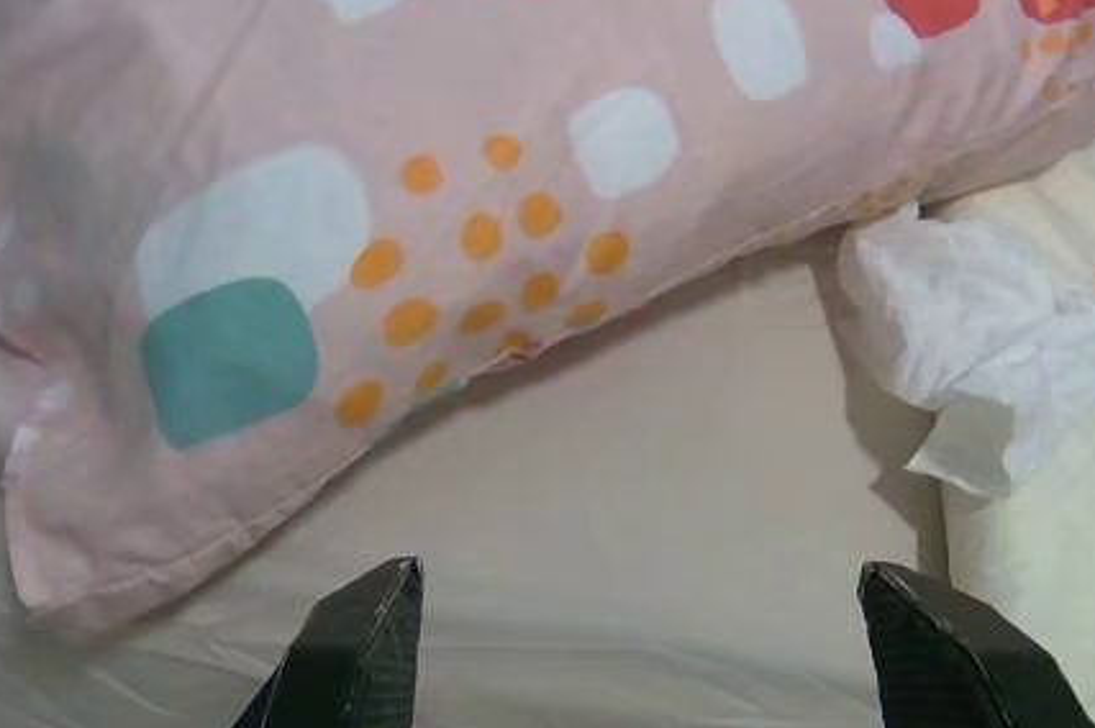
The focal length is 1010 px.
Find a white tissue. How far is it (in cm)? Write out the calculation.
Pixel: (960, 326)
Edges: (838, 257), (1064, 430)
Span in pixels = sqrt((1064 - 838)**2 + (430 - 257)**2) = 285 px
Physical span ~ 12.1 cm
Depth = focal length * physical span / span in pixels = 1010 * 12.1 / 285 = 42.9 cm
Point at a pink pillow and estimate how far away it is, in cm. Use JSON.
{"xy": [288, 142], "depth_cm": 29.1}
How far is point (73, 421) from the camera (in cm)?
30.2
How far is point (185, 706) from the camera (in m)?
0.373
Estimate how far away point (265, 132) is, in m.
0.291
